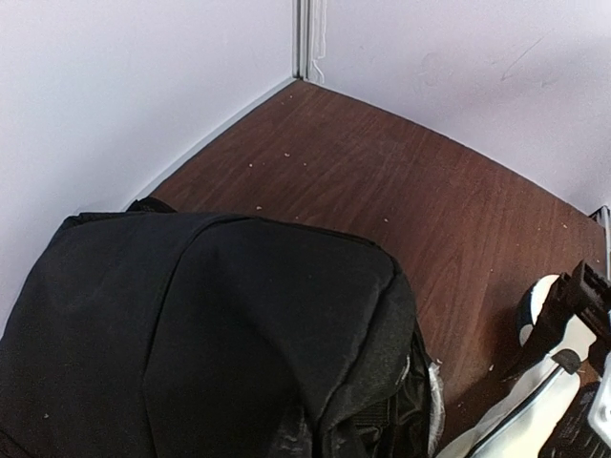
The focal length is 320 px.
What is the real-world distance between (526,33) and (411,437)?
0.589m

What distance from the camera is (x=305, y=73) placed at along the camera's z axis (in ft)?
2.198

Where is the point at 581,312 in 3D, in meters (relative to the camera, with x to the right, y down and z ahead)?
(0.147, 0.040, 0.131)

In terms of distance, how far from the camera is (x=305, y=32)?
0.584 metres

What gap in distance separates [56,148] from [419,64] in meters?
0.604

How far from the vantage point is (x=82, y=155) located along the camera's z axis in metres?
0.333

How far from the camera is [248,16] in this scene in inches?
17.98

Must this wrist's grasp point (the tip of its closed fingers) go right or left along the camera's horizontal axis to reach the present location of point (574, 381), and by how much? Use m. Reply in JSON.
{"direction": "right", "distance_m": 0.250}

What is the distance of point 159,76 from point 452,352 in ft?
1.711

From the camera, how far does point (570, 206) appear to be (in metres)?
0.466

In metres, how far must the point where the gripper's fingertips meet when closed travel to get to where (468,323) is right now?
0.316

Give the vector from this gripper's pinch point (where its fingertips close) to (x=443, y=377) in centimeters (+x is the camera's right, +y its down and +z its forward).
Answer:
(14.1, 9.9, 21.8)

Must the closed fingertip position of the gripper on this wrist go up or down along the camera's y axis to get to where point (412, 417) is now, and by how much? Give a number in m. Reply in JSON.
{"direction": "down", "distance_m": 0.123}

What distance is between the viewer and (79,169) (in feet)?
1.109

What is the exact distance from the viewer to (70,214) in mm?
349

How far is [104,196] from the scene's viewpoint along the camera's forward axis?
1.291 ft

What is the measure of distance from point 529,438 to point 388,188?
0.367 m

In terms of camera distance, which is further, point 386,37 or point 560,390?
point 386,37

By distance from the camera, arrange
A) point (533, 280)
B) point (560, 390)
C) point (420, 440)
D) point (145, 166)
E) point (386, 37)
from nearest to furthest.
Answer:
point (560, 390) → point (420, 440) → point (533, 280) → point (145, 166) → point (386, 37)

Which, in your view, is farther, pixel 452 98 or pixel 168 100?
pixel 452 98

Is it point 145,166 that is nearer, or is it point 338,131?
point 145,166

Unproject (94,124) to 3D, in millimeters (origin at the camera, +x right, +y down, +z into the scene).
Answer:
(-280, -146, 329)

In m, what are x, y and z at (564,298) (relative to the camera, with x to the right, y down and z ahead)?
(0.152, 0.036, 0.152)

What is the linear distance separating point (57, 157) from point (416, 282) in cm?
47.1

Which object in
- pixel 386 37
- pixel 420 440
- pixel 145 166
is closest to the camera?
pixel 420 440

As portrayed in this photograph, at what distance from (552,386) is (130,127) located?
579 millimetres

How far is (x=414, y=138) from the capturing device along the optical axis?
1.741 ft
